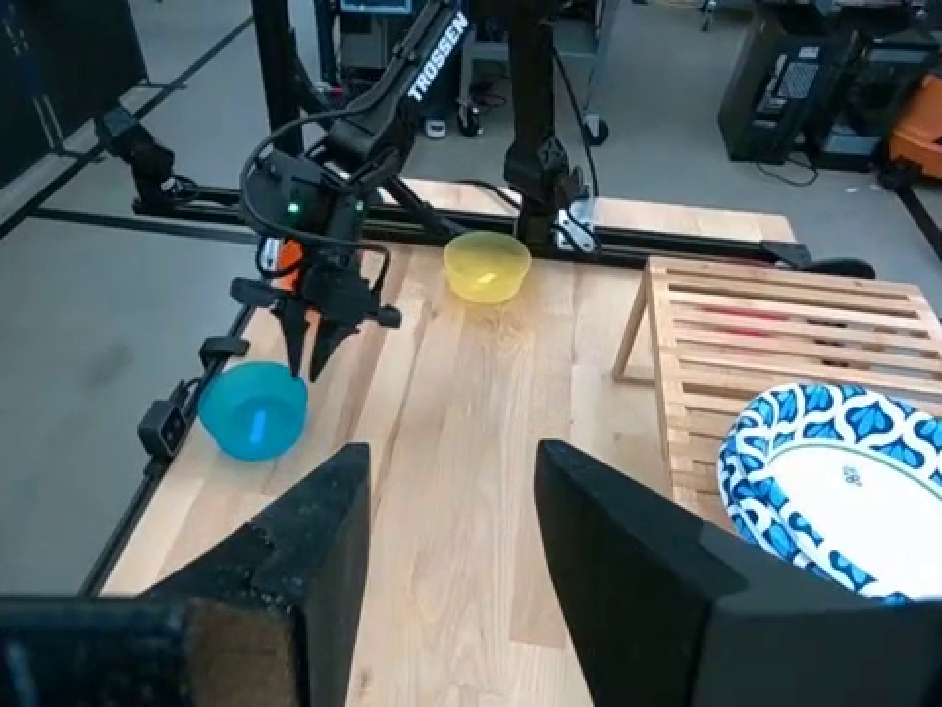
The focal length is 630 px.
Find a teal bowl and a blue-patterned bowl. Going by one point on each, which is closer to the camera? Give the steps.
Teal bowl: pixel (250, 411), depth ≈ 70.3 cm
Blue-patterned bowl: pixel (858, 482), depth ≈ 42.9 cm
Comparison: 42.9 < 70.3
Closer: blue-patterned bowl
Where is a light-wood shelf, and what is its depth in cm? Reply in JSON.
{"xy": [797, 323], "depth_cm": 56.9}
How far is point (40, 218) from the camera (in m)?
2.455
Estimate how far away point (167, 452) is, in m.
0.652
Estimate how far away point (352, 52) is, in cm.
275.1
